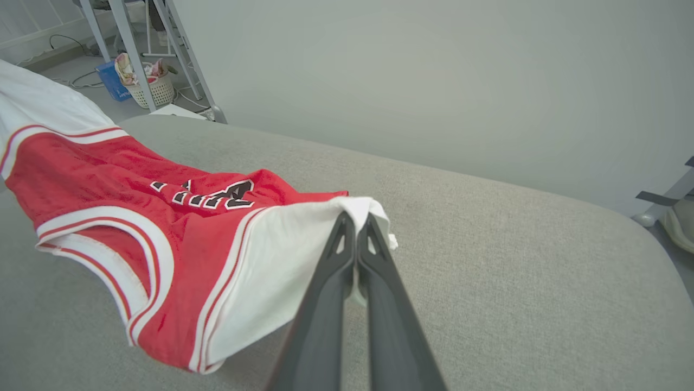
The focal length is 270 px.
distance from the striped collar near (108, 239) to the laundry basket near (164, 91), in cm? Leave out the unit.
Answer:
154.3
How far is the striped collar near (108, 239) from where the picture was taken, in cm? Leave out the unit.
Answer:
22.4
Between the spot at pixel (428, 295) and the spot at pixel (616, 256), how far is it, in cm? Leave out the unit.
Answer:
25.4
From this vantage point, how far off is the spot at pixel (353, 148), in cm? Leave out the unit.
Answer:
72.4
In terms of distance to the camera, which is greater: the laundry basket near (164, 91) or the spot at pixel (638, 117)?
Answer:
laundry basket near (164, 91)
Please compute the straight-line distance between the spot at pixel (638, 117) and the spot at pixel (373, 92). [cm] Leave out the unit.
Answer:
46.3
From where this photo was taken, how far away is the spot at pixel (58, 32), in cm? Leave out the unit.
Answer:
212.8
